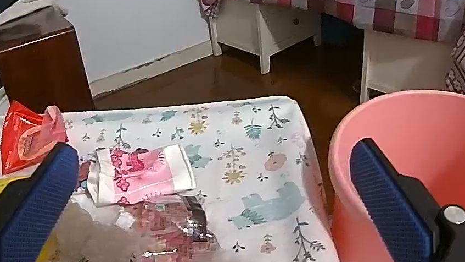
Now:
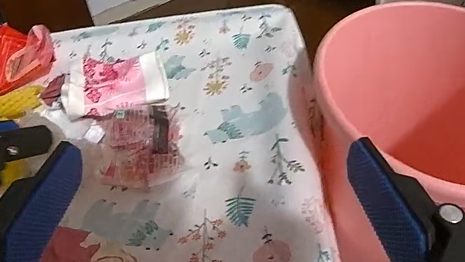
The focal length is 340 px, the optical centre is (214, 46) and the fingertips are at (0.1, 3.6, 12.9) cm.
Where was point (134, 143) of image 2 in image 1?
[171, 233]
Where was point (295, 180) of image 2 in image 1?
[318, 257]
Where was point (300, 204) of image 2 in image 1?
out of view
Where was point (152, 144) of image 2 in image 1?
[191, 234]
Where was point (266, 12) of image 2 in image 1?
[274, 103]
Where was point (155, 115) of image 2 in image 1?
[191, 207]
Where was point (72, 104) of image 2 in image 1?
[102, 192]
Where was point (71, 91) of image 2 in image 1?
[101, 180]
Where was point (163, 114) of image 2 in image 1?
[197, 205]
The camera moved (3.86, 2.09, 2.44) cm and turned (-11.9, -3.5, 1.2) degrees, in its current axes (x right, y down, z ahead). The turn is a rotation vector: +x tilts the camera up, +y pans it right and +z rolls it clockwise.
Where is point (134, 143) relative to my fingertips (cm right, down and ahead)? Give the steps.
Same point in image 1: (171, 233)
Lens distortion: large, but it has little effect on this depth
Corrected for the turn = (171, 233) rotated by (11.9, 3.5, -1.2) degrees = (198, 149)
Disparity in x = 198 - 134 = 64 px
Pixels from centre = 198 - 214 = -16 px
Depth = (focal length * move right - pixels from centre * move ahead) / disparity = (340 * 3.86 - (-16) * 2.44) / 64 = (1312.4 - (-39.04)) / 64 = 1351.44 / 64 = 21.1 cm
Right of the camera ~ -5.2 cm
Down from the camera ~ 6.3 cm
From the fingertips = (right, down, depth) - fingertips = (-5.2, 6.3, 21.1) - (0.1, 3.6, 12.9) = (-5.3, 2.7, 8.2) cm
Would the fingertips close on that exact spot? no
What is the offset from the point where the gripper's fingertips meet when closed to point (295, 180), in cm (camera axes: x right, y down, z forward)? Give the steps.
Same point in image 1: (318, 257)
Lens distortion: too large to triangulate
Depth ~ 19.3 cm
Right of the camera ~ 5.0 cm
Down from the camera ~ 8.2 cm
From the fingertips = (right, down, depth) - fingertips = (5.0, 8.2, 19.3) - (0.1, 3.6, 12.9) = (4.9, 4.6, 6.4) cm
Would the fingertips close on that exact spot? no
